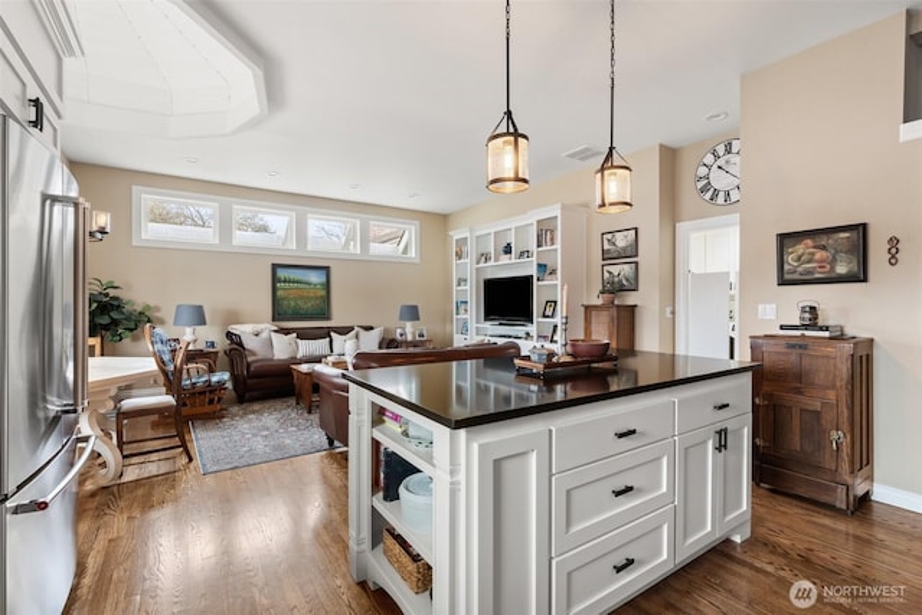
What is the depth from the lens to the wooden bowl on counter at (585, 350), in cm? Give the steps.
Edge pixels: (567, 348), (609, 349)
Actual size parallel to the image plane ≈ 20.7 cm
Apparent size = √((609 − 567)² + (349 − 348)²) = 42 px
Focal length ≈ 430 px
Distance = focal length × actual size / apparent size = 430 × 20.7 / 42 = 211.9 cm
